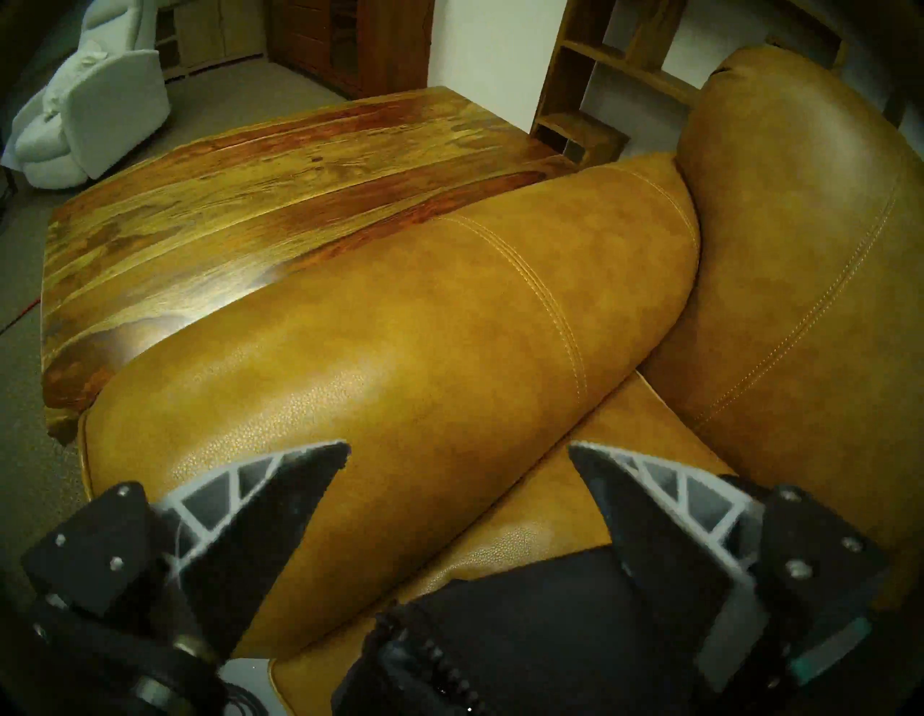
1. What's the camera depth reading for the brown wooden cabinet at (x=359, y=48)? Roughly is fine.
165 cm
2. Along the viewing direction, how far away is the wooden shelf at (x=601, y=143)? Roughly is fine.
126 cm
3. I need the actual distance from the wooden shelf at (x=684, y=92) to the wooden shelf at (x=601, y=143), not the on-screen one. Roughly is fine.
37 cm
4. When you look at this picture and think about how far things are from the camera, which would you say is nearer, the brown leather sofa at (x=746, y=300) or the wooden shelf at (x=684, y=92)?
the brown leather sofa
